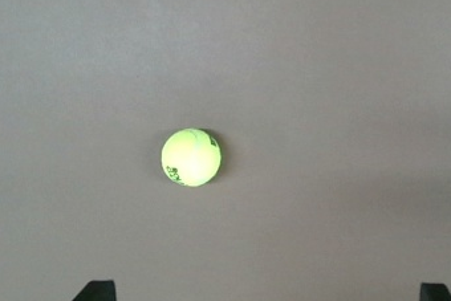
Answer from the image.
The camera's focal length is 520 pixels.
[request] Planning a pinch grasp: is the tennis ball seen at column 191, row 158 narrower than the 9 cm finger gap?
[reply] Yep.
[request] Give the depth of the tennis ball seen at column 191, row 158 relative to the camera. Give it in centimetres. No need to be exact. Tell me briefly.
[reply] 59 cm.
